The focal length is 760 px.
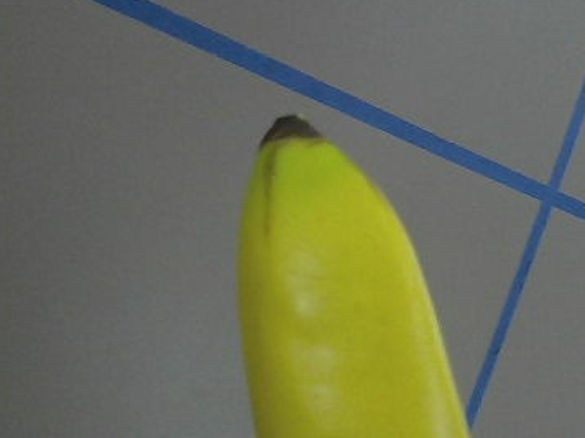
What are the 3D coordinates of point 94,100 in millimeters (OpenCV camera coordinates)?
(-84, -51, 329)

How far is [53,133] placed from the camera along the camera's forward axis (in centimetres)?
32.4

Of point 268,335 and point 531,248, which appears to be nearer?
point 268,335

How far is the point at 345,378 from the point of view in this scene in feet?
0.39

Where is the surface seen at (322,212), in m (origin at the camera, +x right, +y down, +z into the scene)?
(0.005, -0.001, 0.131)

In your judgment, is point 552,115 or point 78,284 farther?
point 552,115

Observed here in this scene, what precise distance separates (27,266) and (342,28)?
18.4cm

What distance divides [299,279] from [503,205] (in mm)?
345

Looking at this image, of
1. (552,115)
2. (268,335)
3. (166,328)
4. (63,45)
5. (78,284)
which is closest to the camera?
(268,335)

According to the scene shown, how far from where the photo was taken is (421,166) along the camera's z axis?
0.41 meters

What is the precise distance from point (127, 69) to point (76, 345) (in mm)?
125

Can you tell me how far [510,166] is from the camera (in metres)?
0.44

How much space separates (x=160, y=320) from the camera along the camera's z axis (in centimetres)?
36.5

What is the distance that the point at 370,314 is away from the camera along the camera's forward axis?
0.12m

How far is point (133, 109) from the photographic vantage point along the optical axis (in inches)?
13.27

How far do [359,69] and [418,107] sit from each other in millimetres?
43

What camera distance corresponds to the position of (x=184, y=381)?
0.38m

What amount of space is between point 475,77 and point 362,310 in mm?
321

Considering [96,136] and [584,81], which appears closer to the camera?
[96,136]

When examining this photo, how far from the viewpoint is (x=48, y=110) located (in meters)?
0.32

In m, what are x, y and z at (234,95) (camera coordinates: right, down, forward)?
(-0.027, -0.058, 0.356)

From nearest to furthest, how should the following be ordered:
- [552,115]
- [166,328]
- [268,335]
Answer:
[268,335]
[166,328]
[552,115]

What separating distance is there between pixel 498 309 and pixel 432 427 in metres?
0.36
